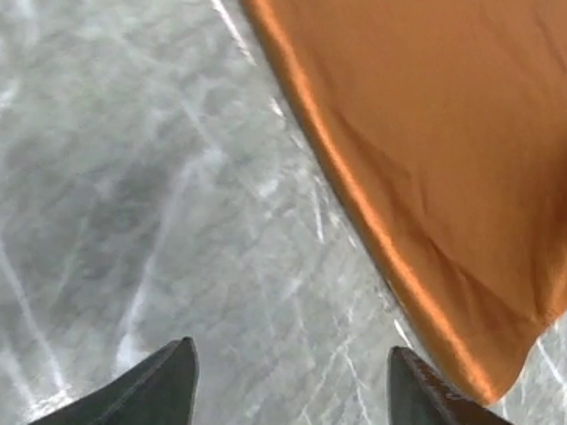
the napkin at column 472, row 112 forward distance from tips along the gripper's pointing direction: 8 in
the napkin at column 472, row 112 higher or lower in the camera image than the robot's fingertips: higher
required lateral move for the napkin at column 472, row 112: right
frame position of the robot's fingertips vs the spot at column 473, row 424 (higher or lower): higher
